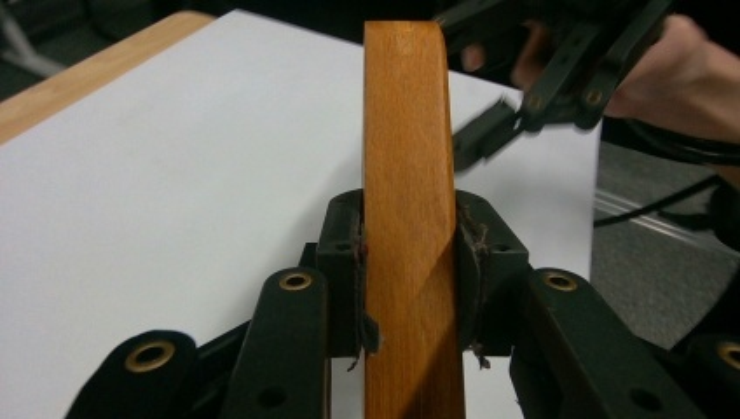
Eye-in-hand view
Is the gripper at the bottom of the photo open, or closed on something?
Closed on a wooden piece.

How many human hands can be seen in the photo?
There is one human hand in view.

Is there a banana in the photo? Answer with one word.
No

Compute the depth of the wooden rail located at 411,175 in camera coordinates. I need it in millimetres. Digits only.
99

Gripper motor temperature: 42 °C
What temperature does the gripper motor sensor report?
The gripper motor sensor reports 42 °C.

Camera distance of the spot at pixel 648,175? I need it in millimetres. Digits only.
1331

